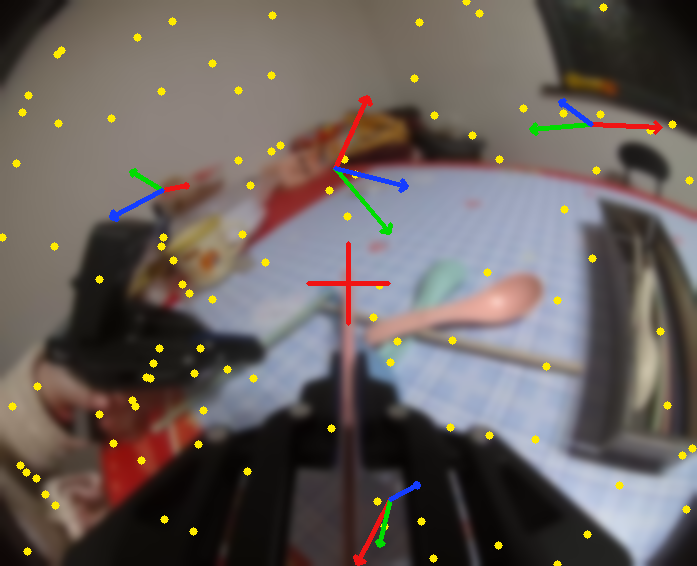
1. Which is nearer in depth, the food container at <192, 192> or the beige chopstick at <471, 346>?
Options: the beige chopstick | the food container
the beige chopstick
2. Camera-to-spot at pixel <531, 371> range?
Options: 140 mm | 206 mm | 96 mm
140 mm
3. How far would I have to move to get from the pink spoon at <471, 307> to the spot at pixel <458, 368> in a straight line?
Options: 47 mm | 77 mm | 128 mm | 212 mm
47 mm
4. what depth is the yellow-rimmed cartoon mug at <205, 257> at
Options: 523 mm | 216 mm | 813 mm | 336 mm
336 mm
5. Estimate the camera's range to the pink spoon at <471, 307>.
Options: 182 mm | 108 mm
182 mm
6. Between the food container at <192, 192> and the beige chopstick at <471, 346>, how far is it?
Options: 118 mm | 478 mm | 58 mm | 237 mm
478 mm
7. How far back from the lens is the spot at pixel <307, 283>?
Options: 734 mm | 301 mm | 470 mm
301 mm
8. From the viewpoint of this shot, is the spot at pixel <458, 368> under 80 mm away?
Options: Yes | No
No
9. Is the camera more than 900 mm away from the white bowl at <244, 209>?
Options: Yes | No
No
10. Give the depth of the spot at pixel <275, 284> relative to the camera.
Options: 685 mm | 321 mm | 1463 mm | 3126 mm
321 mm
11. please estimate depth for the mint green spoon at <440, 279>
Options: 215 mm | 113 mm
215 mm
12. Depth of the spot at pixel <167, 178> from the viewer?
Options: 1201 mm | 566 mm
566 mm
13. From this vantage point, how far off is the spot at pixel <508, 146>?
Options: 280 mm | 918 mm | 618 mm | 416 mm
918 mm
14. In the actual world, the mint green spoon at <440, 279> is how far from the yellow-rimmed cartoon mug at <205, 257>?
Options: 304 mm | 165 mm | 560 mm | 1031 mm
304 mm
